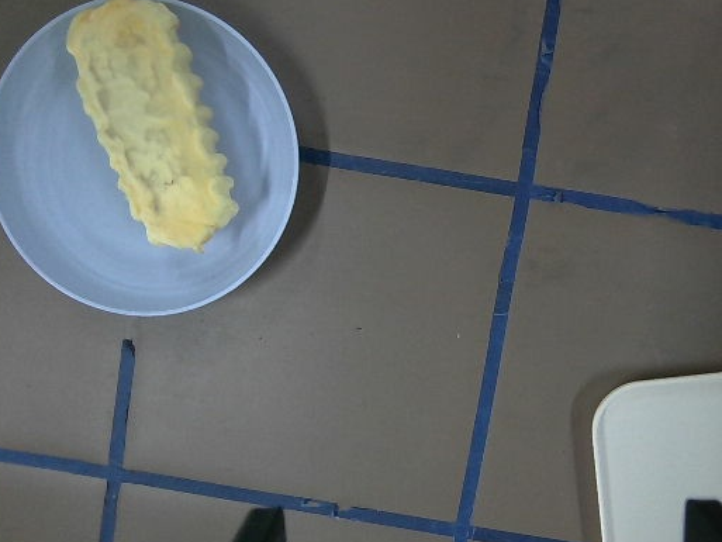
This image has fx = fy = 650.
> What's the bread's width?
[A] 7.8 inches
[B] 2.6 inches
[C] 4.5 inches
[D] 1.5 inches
[B]
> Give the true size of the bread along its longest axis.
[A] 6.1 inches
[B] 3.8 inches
[A]
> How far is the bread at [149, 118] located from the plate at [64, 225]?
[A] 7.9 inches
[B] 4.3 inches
[B]
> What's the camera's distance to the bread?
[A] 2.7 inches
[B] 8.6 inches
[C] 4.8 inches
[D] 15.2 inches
[D]
